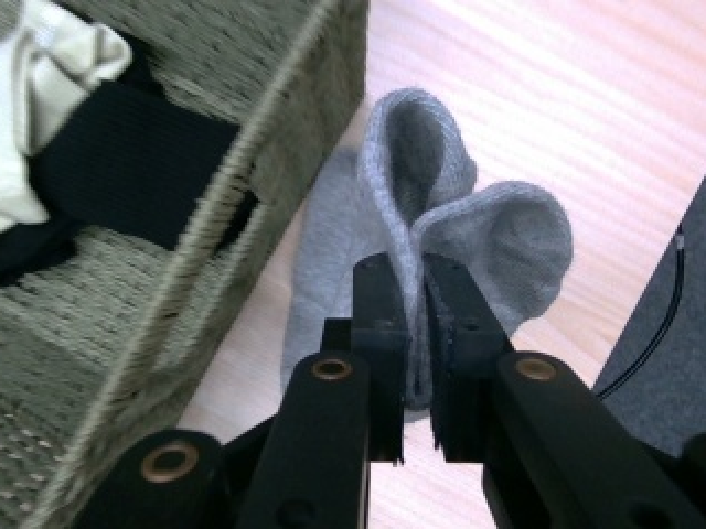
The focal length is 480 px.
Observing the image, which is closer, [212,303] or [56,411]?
[212,303]

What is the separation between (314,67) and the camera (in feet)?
0.544

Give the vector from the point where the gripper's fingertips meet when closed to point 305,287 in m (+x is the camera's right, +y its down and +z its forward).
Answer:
(-0.037, 0.006, 0.155)

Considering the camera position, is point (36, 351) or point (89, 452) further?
point (36, 351)

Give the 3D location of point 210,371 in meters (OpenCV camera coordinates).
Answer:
(-0.081, 0.061, 0.276)

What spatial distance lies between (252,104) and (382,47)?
8.1 cm

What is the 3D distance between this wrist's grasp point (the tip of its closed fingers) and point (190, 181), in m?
0.167

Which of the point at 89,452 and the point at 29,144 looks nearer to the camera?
the point at 89,452

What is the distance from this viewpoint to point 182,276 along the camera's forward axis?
15.6cm

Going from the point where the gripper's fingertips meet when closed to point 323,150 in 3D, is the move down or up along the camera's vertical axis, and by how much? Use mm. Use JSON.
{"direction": "up", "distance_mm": 66}

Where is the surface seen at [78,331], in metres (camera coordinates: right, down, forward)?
(-0.154, 0.038, 0.271)

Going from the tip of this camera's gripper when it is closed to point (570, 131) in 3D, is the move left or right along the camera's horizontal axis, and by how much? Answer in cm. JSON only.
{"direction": "right", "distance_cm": 11.3}

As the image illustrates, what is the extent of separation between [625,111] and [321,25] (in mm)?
205

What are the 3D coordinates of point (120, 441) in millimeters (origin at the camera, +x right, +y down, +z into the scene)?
(-88, 67, 183)

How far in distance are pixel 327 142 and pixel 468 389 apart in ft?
0.638

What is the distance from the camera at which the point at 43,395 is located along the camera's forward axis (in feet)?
0.888

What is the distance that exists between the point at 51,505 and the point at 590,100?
0.311 metres

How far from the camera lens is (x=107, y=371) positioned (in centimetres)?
27.0

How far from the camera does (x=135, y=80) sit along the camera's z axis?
0.248 meters

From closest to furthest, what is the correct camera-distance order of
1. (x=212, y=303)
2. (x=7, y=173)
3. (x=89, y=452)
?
1. (x=89, y=452)
2. (x=212, y=303)
3. (x=7, y=173)

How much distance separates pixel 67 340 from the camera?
0.890ft

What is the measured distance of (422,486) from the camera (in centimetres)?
27.3

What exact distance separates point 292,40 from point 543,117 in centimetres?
14.8

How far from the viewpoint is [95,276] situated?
27.1 centimetres

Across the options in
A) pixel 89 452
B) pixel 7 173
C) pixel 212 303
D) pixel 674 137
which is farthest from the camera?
pixel 674 137

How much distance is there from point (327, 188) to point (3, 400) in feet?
0.713

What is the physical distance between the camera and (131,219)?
24.7 centimetres
